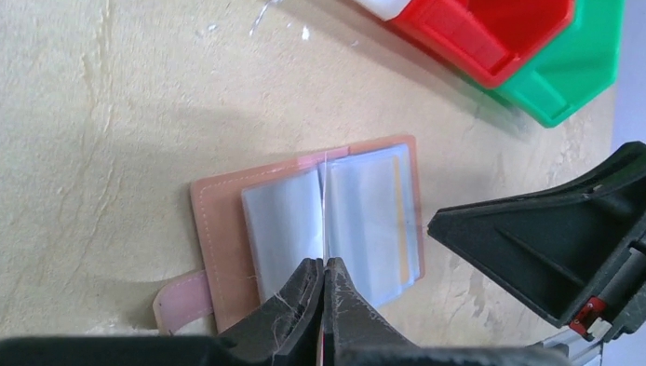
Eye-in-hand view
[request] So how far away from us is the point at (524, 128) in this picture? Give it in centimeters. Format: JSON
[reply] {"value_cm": 40.0}
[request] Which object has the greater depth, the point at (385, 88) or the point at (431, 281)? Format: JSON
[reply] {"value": "point at (431, 281)"}
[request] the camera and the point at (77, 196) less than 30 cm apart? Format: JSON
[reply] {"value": true}
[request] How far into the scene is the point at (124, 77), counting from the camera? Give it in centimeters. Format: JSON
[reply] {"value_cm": 16.2}
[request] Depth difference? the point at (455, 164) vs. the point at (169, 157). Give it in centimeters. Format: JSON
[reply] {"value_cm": 14.5}
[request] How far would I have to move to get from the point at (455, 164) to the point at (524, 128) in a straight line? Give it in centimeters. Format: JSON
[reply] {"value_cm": 13.4}
